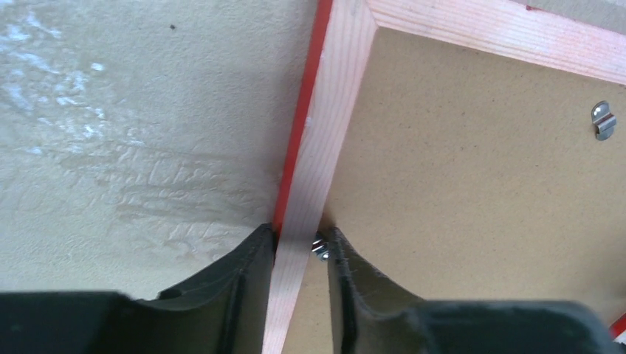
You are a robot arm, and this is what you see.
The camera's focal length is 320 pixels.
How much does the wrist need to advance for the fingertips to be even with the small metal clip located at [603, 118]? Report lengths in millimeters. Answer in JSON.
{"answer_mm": 38}
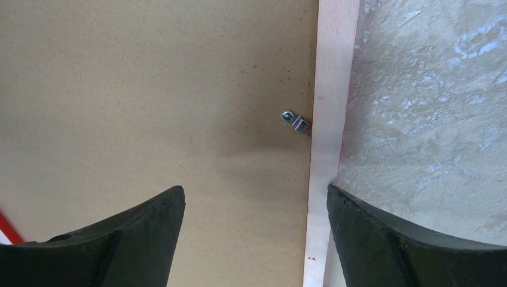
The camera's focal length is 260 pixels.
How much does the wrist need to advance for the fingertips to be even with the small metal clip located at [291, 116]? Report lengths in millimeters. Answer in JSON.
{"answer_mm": 35}
